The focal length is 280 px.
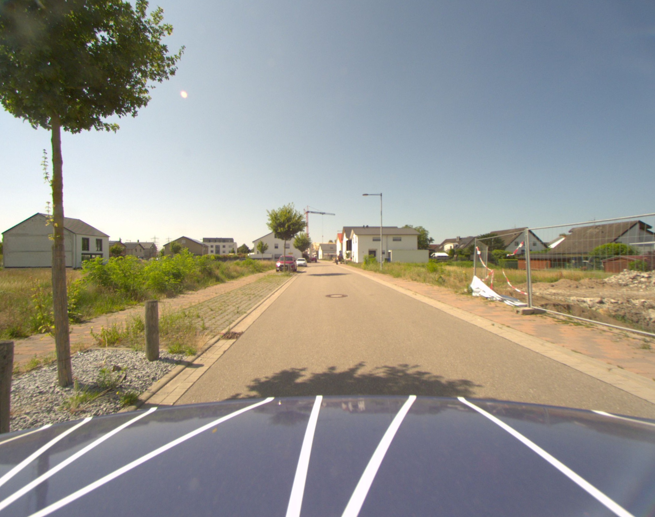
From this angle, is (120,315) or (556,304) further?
(556,304)

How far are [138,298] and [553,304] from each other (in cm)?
1301

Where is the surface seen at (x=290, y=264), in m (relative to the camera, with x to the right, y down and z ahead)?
(-3.57, 0.57, 26.10)

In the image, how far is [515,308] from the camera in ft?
23.9

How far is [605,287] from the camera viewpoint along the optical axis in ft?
41.4

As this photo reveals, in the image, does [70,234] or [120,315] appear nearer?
[120,315]

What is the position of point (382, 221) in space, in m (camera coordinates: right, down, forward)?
(4.44, -3.04, 22.73)

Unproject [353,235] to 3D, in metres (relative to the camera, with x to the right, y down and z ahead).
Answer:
(5.64, -5.23, 62.24)

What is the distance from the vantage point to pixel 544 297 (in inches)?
419

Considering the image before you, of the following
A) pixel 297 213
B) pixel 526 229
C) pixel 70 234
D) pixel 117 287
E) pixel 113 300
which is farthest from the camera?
pixel 526 229

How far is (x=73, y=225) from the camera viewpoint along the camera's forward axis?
49.8 m

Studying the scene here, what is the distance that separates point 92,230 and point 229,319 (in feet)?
206

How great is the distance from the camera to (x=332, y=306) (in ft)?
29.6

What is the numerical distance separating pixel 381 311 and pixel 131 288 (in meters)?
8.06

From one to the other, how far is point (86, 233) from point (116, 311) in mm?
57179

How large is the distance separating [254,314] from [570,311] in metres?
8.96

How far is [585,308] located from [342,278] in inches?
503

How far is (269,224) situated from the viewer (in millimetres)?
23342

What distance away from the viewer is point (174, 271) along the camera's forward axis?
12.4m

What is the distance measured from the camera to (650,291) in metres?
12.3

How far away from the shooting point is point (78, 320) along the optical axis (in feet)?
21.0

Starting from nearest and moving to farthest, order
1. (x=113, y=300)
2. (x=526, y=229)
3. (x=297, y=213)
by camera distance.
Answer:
(x=113, y=300) < (x=297, y=213) < (x=526, y=229)
